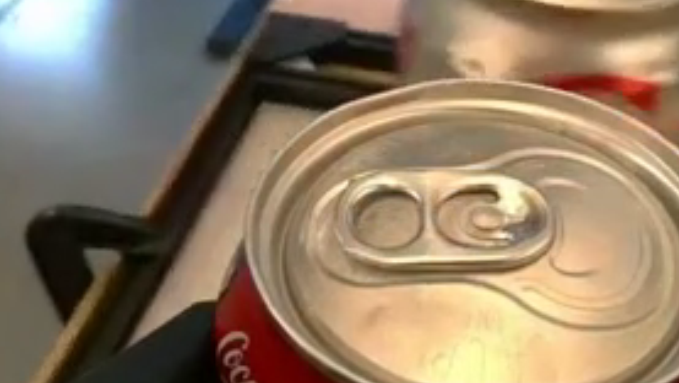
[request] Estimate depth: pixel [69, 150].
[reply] 1788 millimetres
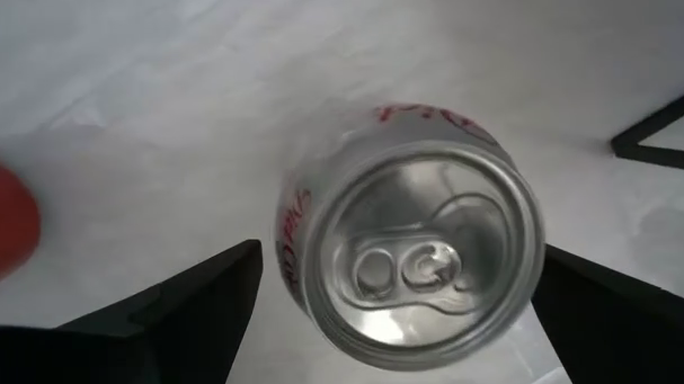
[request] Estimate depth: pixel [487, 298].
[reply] 84 millimetres
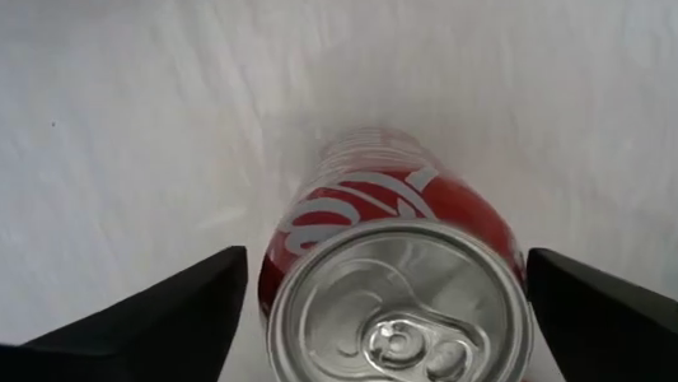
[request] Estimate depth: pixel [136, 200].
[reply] 209 millimetres
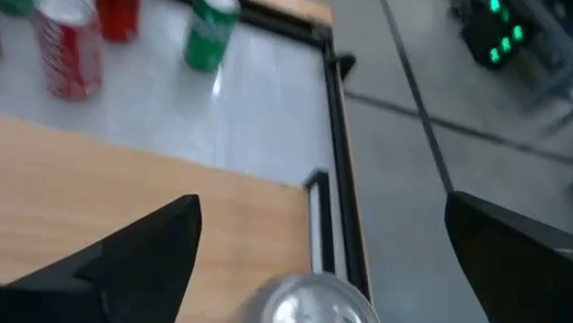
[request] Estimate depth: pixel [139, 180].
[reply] 280 millimetres
